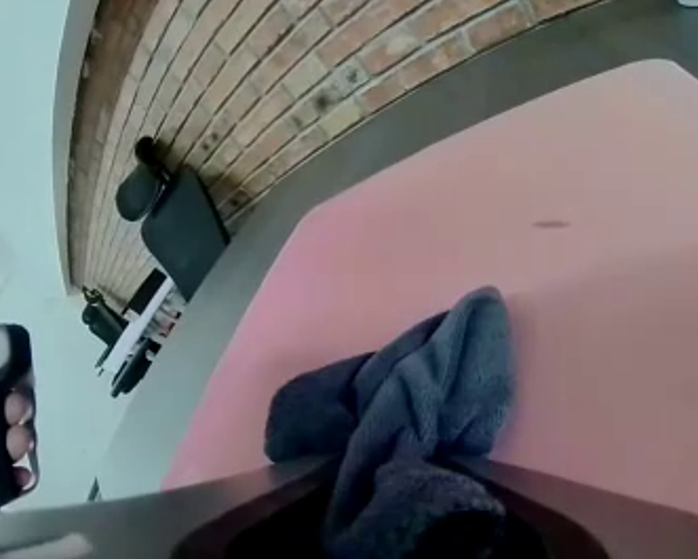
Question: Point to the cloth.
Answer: (410, 380)

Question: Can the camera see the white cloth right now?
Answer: no

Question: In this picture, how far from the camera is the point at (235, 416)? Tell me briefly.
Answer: About 24.2 cm from the camera.

